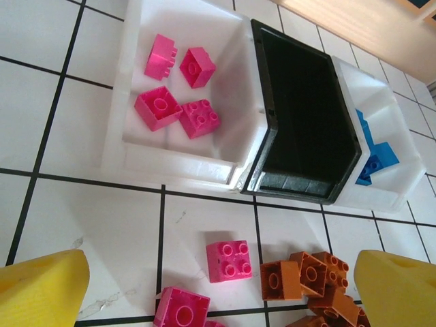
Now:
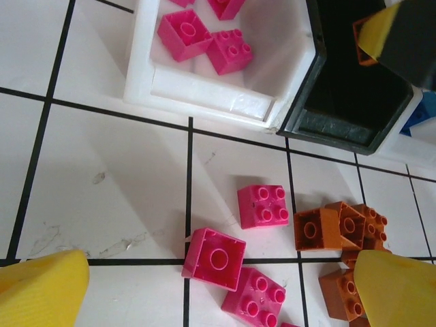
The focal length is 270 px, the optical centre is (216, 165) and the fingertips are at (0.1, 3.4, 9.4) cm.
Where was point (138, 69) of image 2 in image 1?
[113, 148]
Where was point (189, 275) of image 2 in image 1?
out of view
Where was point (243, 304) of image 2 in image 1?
out of view
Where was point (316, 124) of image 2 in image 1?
[276, 182]
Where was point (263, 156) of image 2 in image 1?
[231, 211]
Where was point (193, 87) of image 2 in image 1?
[162, 160]
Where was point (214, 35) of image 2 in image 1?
[184, 106]
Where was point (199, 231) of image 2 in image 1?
[167, 290]
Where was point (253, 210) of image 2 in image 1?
[219, 266]
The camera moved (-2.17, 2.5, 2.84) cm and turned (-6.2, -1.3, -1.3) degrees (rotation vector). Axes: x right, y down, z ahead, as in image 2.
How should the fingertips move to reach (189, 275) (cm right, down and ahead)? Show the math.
In image 1: out of view, so can't triangulate
Depth ≈ 16.2 cm
Right of the camera = (x − centre x) × depth ÷ focal length = (189 − 216) × 16.2 ÷ 270 = -1.6 cm
Down from the camera = (y − centre y) × depth ÷ focal length = (275 − 165) × 16.2 ÷ 270 = 6.6 cm
From the fingertips = (right, down, depth) − fingertips = (-1.6, 6.6, 16.2) − (0.1, 3.4, 9.4) = (-1.7, 3.2, 6.8) cm
Would the fingertips close on that exact spot? no
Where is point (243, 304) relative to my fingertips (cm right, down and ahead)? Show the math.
In image 1: out of view, so can't triangulate
Depth ≈ 16.7 cm
Right of the camera = (x − centre x) × depth ÷ focal length = (243 − 216) × 16.7 ÷ 270 = 1.7 cm
Down from the camera = (y − centre y) × depth ÷ focal length = (304 − 165) × 16.7 ÷ 270 = 8.6 cm
From the fingertips = (right, down, depth) − fingertips = (1.7, 8.6, 16.7) − (0.1, 3.4, 9.4) = (1.6, 5.2, 7.3) cm
Would the fingertips close on that exact spot? no
